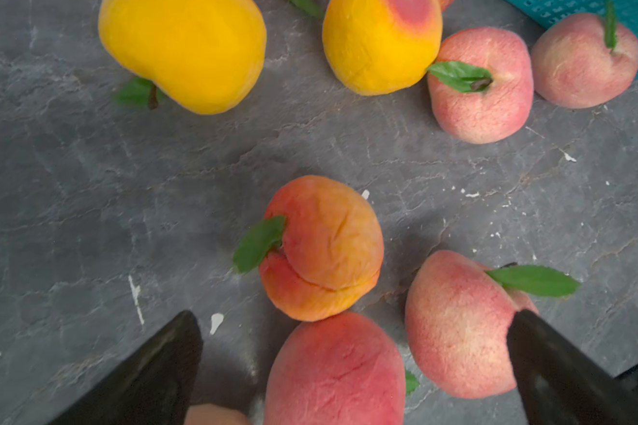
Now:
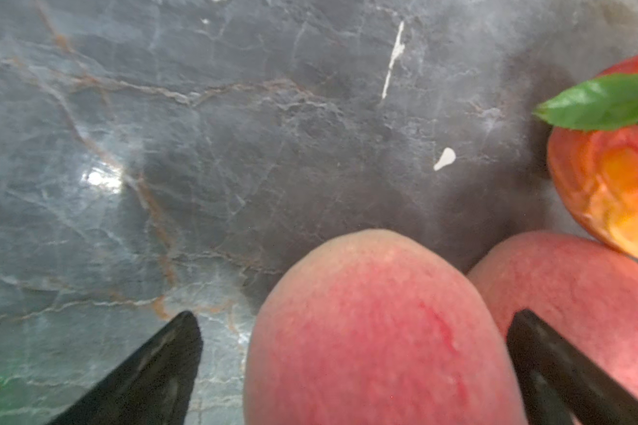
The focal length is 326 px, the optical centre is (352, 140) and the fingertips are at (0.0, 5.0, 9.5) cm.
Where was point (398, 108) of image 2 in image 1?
[158, 320]
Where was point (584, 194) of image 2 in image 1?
[278, 302]
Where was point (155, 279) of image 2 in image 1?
out of view
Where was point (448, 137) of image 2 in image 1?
[209, 308]
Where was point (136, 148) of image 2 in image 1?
out of view
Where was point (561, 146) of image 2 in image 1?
[262, 277]
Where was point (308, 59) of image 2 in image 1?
[75, 343]
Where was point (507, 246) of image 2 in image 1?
[284, 348]
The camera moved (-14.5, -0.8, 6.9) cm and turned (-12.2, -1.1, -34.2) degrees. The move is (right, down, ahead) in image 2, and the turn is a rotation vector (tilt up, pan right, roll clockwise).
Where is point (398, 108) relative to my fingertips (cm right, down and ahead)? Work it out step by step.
Match in image 1: (158, 320)
Lens distortion: small
Corrected for the turn = (158, 320) rotated by (12.2, 1.1, 34.2) degrees = (132, 115)
Parallax in x = 132 - 398 = -266 px
Pixels from centre = 132 - 352 = -220 px
Depth = (focal length × move right - pixels from centre × move ahead) / parallax = (326 × (-14.5) - (-220) × 6.9) / (-266) = (-4727 - (-1518)) / (-266) = -3209 / (-266) = 12.1 cm
Right of the camera = (x - centre x) × depth / focal length = (398 - 352) × 12.1 / 326 = 1.7 cm
Down from the camera = (y - centre y) × depth / focal length = (108 - 140) × 12.1 / 326 = -1.2 cm
From the fingertips = (right, down, depth) - fingertips = (1.7, -1.2, 12.1) - (0.0, 5.0, 9.5) = (1.7, -6.2, 2.6) cm
If I closed now, would that point be between the fingertips? no
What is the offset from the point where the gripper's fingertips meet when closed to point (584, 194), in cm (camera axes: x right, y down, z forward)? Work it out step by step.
Match in image 1: (278, 302)
Lens distortion: small
Corrected for the turn = (278, 302) rotated by (12.2, 1.1, 34.2) degrees = (235, 164)
Parallax in x = 235 - 584 = -349 px
Pixels from centre = 235 - 352 = -117 px
Depth = (focal length × move right - pixels from centre × move ahead) / parallax = (326 × (-14.5) - (-117) × 6.9) / (-349) = (-4727 - (-807.3)) / (-349) = -3919.7 / (-349) = 11.2 cm
Right of the camera = (x - centre x) × depth / focal length = (584 - 352) × 11.2 / 326 = 8.0 cm
Down from the camera = (y - centre y) × depth / focal length = (194 - 140) × 11.2 / 326 = 1.9 cm
From the fingertips = (right, down, depth) - fingertips = (8.0, 1.9, 11.2) - (0.0, 5.0, 9.5) = (8.0, -3.1, 1.7) cm
If I closed now, would that point be between the fingertips? no
